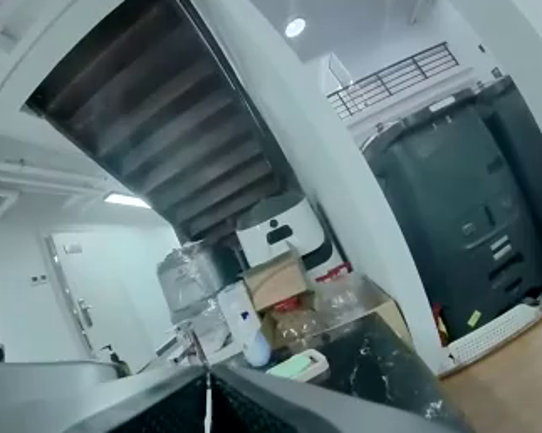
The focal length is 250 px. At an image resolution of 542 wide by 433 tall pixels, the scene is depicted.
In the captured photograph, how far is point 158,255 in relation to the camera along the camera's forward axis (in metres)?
4.190

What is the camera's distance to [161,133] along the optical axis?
192.5cm

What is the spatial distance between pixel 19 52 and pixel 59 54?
244 millimetres

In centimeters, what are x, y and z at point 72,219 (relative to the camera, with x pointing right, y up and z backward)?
(-256.5, 1.2, -266.5)

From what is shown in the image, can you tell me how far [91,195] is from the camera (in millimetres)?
2616

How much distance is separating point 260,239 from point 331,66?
627.4 cm

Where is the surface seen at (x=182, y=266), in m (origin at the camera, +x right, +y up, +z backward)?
(-0.647, -0.363, -1.746)

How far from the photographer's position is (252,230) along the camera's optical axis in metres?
1.604

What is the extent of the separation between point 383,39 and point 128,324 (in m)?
8.192

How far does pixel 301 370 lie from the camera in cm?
45.6

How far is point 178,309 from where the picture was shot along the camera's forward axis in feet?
5.539

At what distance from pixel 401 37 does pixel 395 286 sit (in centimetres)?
757.3

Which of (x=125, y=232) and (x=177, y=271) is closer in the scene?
(x=177, y=271)

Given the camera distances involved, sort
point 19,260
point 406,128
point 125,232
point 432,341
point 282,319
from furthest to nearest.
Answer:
point 125,232 > point 19,260 > point 282,319 > point 406,128 > point 432,341

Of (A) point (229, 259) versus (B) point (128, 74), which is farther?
(A) point (229, 259)

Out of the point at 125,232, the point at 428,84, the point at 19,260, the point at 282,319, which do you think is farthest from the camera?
the point at 428,84

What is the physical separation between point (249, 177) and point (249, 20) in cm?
166.1

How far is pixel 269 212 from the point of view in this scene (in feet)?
5.241

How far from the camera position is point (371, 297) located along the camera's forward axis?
1.133 meters

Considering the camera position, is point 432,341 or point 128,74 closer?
point 432,341

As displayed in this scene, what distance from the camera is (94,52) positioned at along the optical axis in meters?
1.258

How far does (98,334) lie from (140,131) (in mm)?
2288

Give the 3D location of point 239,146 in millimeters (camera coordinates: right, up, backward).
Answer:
(-282, 650, -2311)
